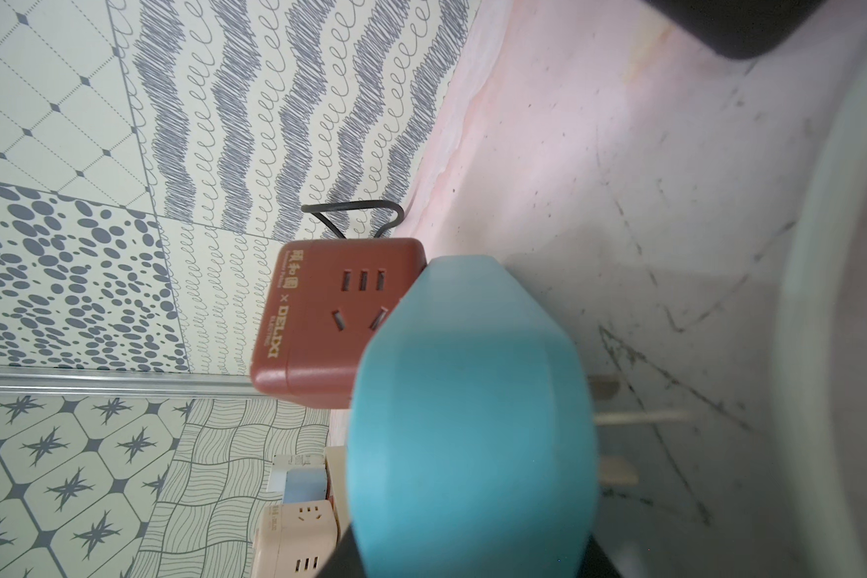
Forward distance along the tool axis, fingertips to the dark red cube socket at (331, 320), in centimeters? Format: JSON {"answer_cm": 3.1}
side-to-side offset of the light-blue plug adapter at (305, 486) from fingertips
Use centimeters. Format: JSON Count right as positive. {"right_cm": -17.2}
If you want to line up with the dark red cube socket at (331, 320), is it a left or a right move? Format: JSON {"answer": "left"}
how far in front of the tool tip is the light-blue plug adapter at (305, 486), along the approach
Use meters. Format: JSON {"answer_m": 0.165}
